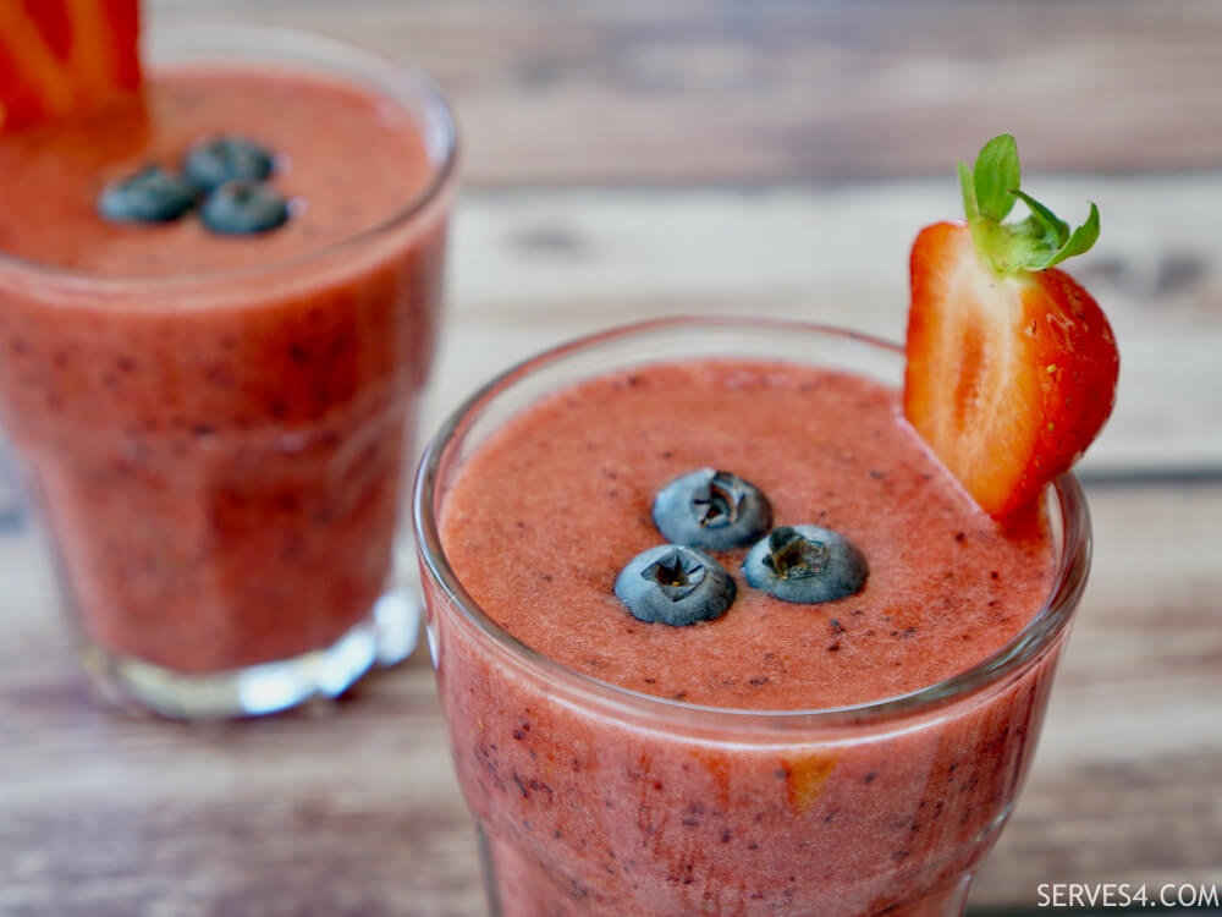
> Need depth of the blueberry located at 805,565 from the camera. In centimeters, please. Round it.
Roughly 30 cm
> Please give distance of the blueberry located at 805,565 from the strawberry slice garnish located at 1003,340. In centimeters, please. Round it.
Roughly 4 cm
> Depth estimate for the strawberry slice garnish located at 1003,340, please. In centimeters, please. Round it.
Roughly 31 cm
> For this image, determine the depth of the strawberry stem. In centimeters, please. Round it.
Roughly 30 cm
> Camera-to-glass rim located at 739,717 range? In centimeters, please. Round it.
Roughly 28 cm
